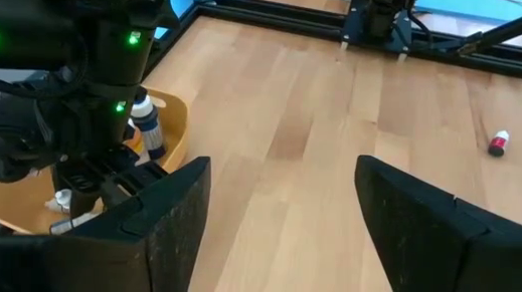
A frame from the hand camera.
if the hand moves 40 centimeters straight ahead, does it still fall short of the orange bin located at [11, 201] Nope
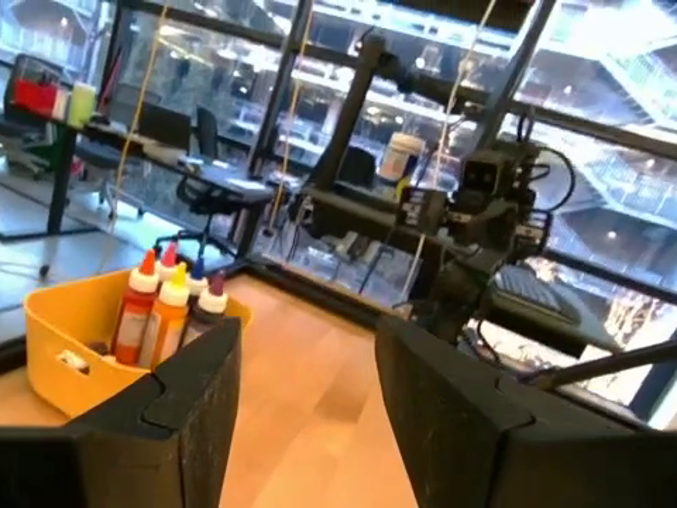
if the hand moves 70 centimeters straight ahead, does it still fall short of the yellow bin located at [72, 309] Nope
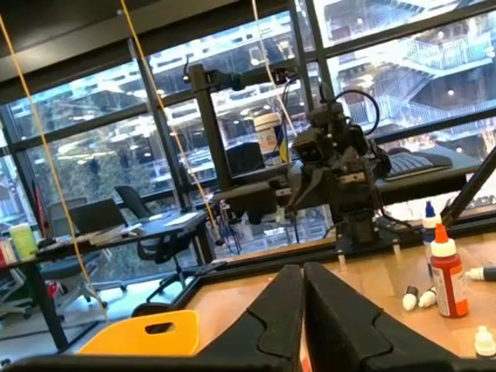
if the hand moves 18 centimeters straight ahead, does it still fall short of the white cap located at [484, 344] Yep
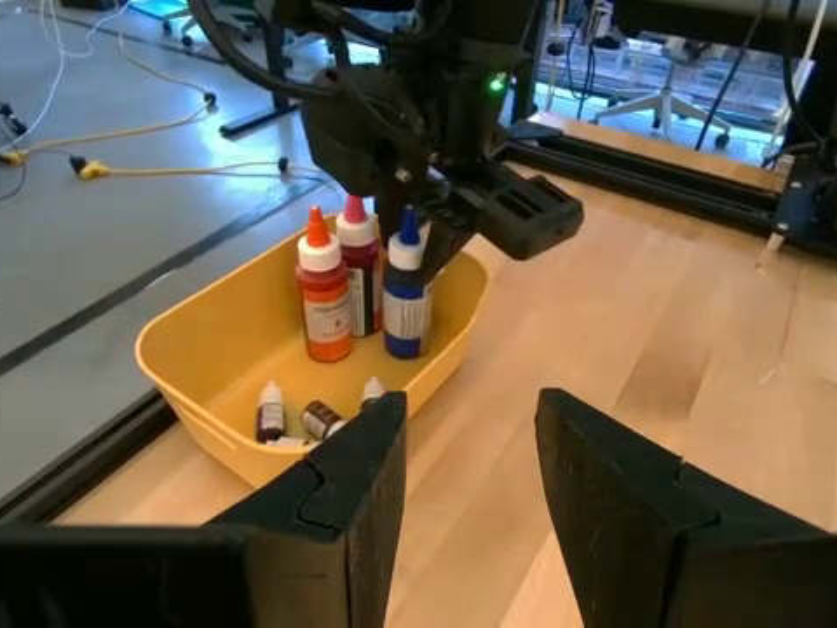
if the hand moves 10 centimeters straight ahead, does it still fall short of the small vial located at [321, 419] Yep
